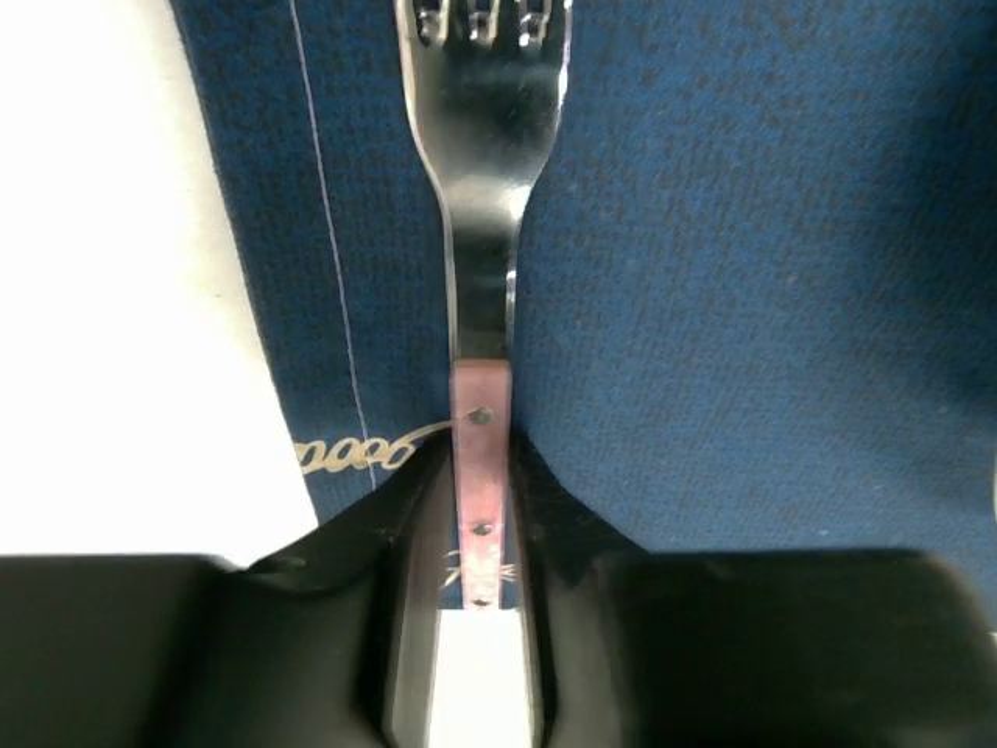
> In a straight line, how far is the fork at (483,61) from the fingertips? I need it in centimetres. Answer in a sentence.
From the fingertips, the distance to the fork at (483,61) comes to 8.9 cm.
